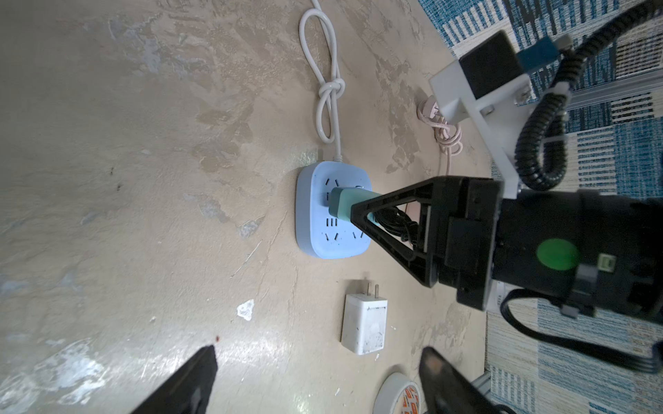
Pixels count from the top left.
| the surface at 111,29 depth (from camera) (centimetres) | 16.1 |
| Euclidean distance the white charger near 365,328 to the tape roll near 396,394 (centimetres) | 13.4 |
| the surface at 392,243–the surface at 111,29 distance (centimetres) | 24.3 |
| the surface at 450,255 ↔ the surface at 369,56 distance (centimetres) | 31.4 |
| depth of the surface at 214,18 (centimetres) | 20.5 |
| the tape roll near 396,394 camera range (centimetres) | 32.3 |
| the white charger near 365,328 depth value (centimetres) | 27.3 |
